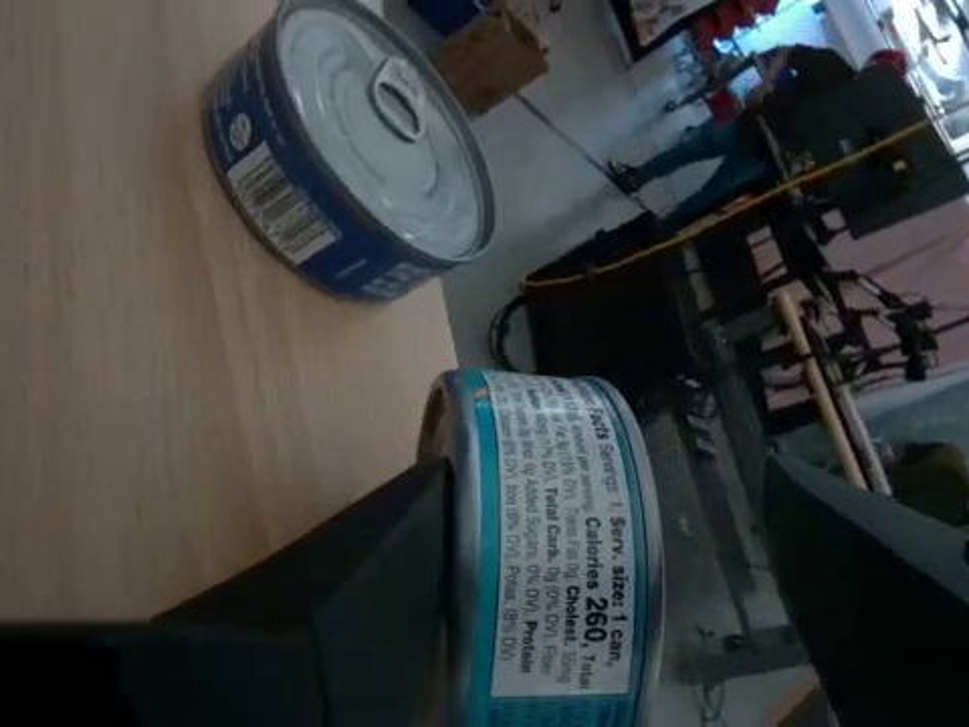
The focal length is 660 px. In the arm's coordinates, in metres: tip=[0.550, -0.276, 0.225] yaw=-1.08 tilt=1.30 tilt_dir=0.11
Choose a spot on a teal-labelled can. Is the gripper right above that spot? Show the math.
Teal-labelled can: pixel (558, 546)
Going straight down, the gripper lands at: (604, 480)
Gap right in the picture ~ -0.010 m
Gap up in the picture ~ -0.016 m
Picture right, in the arm's axes = (cos(yaw), sin(yaw)) = (cos(-1.08), sin(-1.08)) = (0.471, -0.882)
Picture up, in the arm's axes = (-sin(yaw), cos(yaw)) = (0.882, 0.471)
Move = gap right * picture right + gap up * picture up = -0.010 * (0.471, -0.882) + (-0.016) * (0.882, 0.471) = (-0.019, 0.001) m
Goal = tip + move = (0.550, -0.276) + (-0.019, 0.001) = (0.531, -0.275) m
Distance to move = sqrt((-0.019)**2 + 0.001**2) = 0.019 m
Lined up (within 0.02 m)? 0.019 < 0.02, so yes
